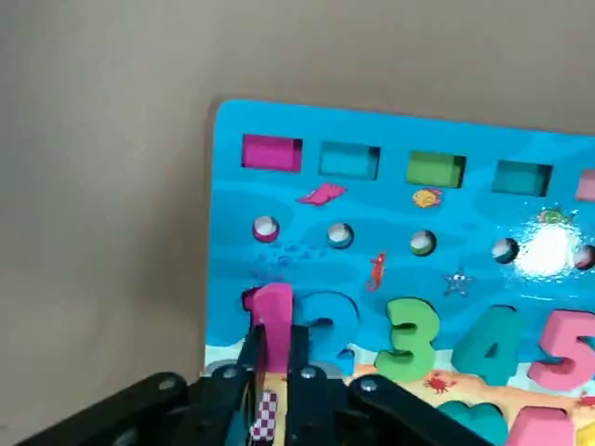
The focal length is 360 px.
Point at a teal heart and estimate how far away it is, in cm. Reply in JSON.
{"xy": [482, 418], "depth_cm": 17.3}
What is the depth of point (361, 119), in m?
0.146
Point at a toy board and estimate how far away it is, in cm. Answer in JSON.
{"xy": [429, 243], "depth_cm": 15.9}
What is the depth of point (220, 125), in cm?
14.5
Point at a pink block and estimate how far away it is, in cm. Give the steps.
Location: (540, 426)
Edge pixels: (512, 426), (573, 426)
Size in pixels = 573 − 512 = 61 px
Physical size ≈ 2.8 cm
Distance from the camera = focal length × physical size ÷ size in pixels = 360 × 2.8 ÷ 61 = 16.5 cm
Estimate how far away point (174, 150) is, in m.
0.151
